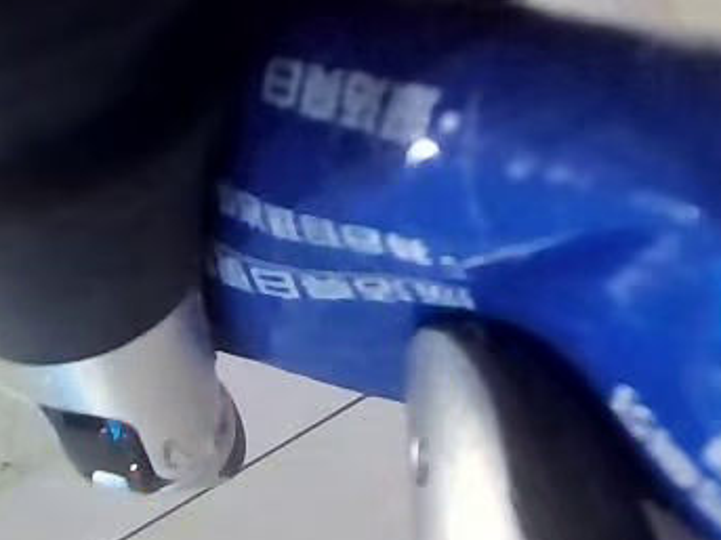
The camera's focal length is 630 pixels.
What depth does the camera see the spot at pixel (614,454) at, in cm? 7.1
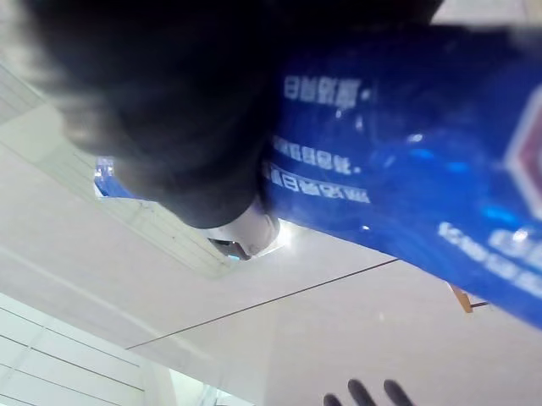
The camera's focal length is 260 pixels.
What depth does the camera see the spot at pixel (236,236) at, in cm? 9.5
